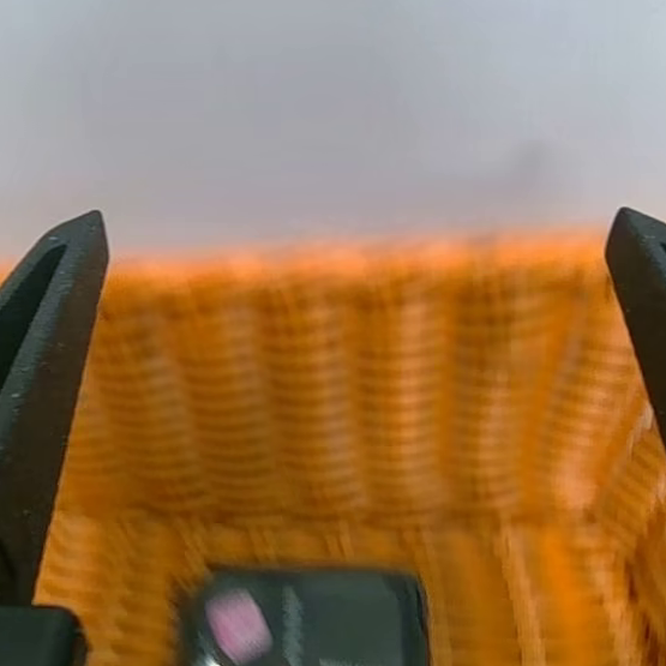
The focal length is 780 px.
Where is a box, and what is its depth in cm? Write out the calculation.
Pixel: (305, 624)
Edge pixels: (180, 623), (425, 627)
Apparent span = √((425 − 180)² + (627 − 623)²) = 245 px
Actual span ≈ 4.3 cm
Distance from the camera = focal length × actual span ÷ apparent span = 780 × 4.3 ÷ 245 = 13.7 cm
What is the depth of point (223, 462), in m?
0.232
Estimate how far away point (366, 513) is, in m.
0.238
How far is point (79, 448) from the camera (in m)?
0.238
